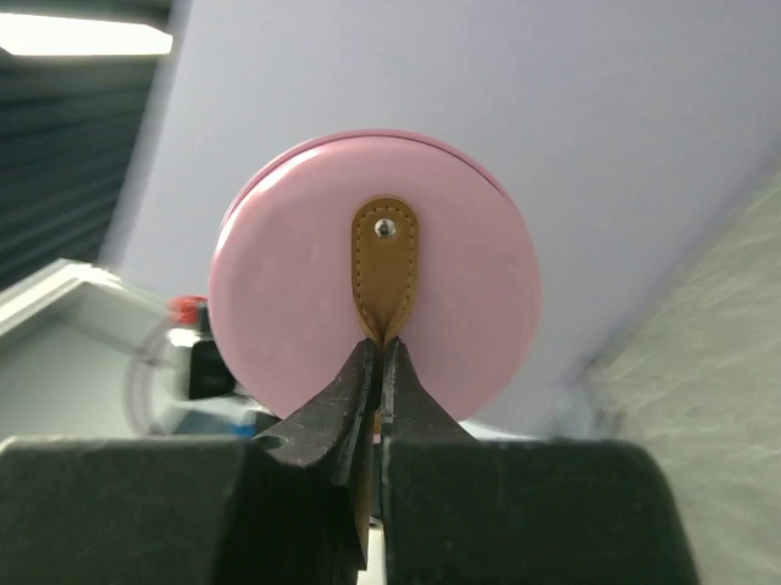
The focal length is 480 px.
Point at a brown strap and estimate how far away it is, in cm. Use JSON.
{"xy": [386, 230], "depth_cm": 13.6}
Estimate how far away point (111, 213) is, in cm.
349.1
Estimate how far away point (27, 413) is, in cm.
262.8
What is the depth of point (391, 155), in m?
0.133
